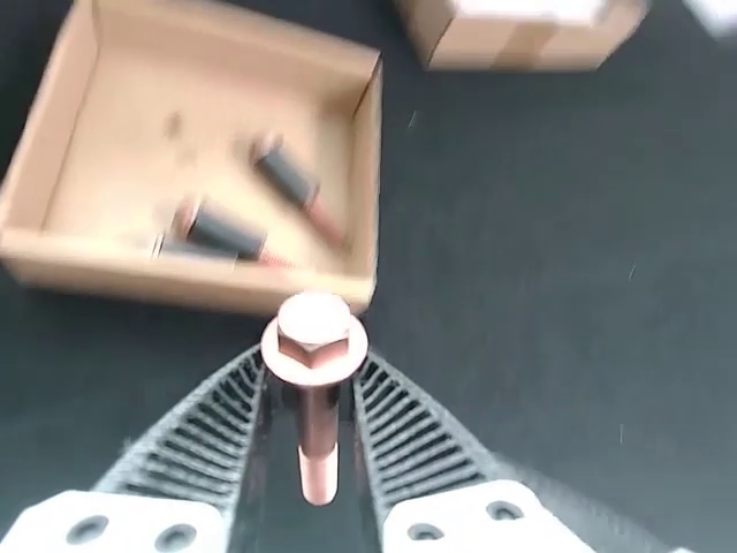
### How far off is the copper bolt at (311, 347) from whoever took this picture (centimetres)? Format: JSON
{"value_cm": 10.3}

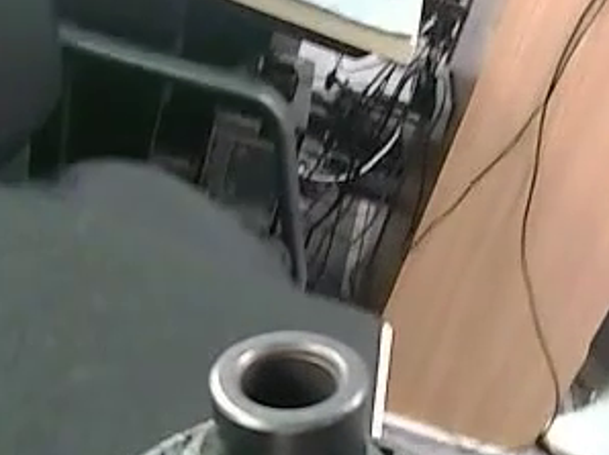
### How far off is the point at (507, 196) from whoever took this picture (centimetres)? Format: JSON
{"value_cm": 123.7}

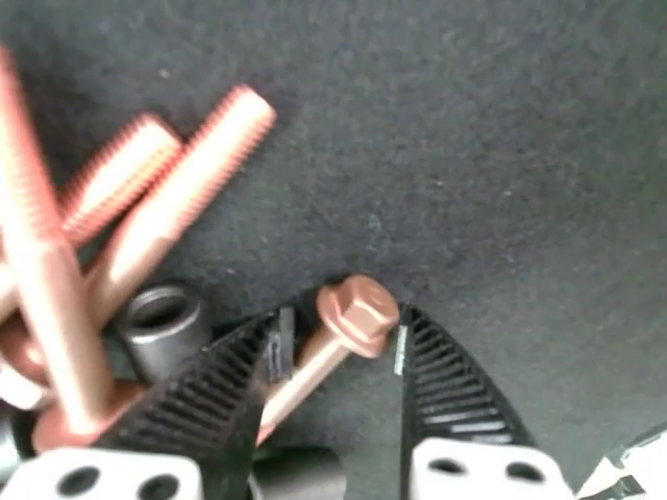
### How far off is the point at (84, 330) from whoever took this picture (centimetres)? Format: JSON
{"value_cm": 10.1}

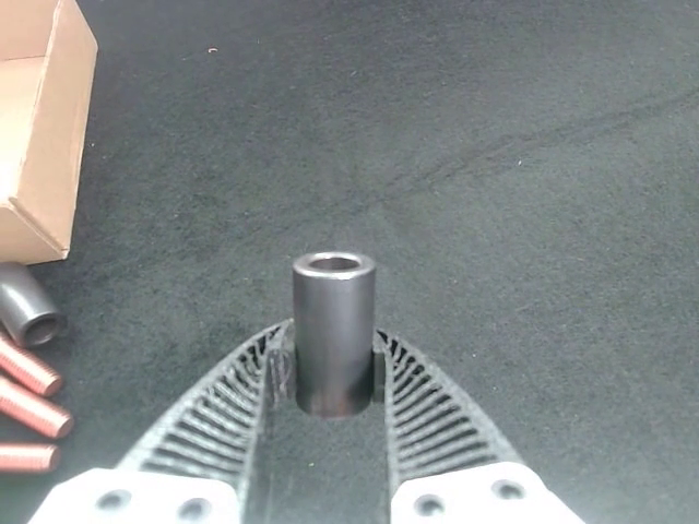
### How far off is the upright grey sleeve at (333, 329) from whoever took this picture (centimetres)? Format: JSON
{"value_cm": 11.1}

